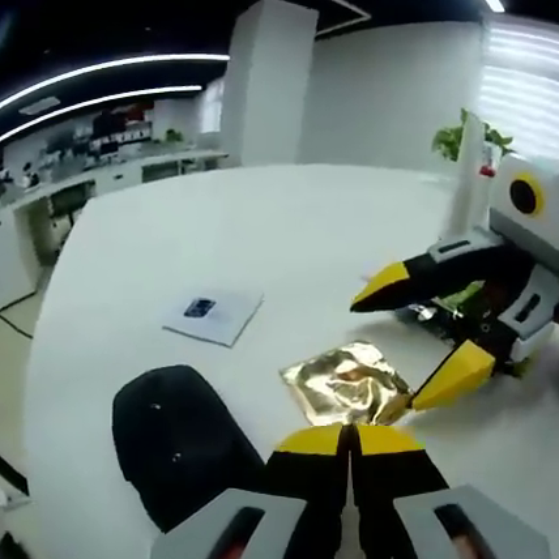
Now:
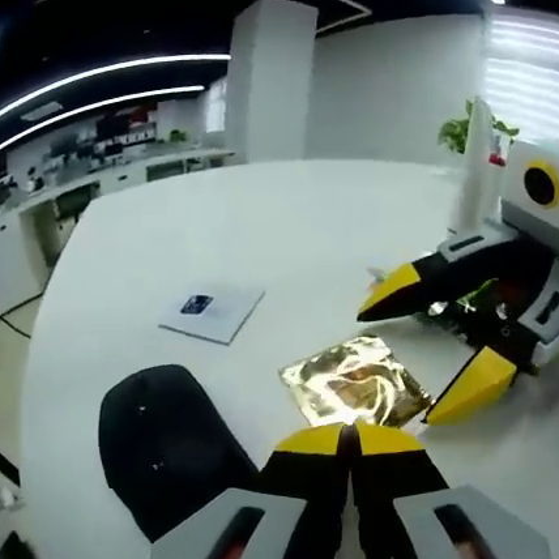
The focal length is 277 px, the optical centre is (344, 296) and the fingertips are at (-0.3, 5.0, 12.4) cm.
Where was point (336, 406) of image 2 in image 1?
[332, 404]
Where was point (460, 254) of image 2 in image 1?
[448, 255]
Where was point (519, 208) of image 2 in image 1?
[504, 216]
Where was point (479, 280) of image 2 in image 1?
[466, 281]
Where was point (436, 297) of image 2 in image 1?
[424, 296]
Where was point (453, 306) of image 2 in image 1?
[442, 313]
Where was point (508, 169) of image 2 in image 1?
[496, 180]
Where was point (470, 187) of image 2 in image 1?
[461, 195]
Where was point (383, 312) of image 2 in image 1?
[374, 305]
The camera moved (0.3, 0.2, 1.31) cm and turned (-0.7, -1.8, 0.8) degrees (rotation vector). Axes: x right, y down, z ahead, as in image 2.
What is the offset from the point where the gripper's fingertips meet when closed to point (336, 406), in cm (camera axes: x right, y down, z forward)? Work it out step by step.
In image 1: (332, 404)
Lens distortion: small
Corrected for the turn = (332, 404) rotated by (0.7, 1.8, -0.8) degrees = (342, 400)
Parallax in x = 342 - 336 = 6 px, too small to triangulate
Estimated depth ≈ 13.0 cm
Right of the camera ≈ -0.4 cm
Down from the camera ≈ 5.5 cm
Offset = (right, down, depth) - fingertips = (-0.4, 5.5, 13.0) - (-0.3, 5.0, 12.4) = (-0.1, 0.5, 0.6) cm
Between the fingers? maybe
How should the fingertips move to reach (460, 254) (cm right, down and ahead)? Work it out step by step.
In image 1: (448, 255)
Lens distortion: small
Corrected for the turn = (448, 255) rotated by (0.7, 1.8, -0.8) degrees = (458, 249)
Parallax in y = 249 - 254 = -5 px, too small to triangulate
Estimated depth ≈ 17.4 cm
Right of the camera ≈ 7.8 cm
Down from the camera ≈ -2.9 cm
Offset = (right, down, depth) - fingertips = (7.8, -2.9, 17.4) - (-0.3, 5.0, 12.4) = (8.1, -7.9, 5.0) cm
Between the fingers? no
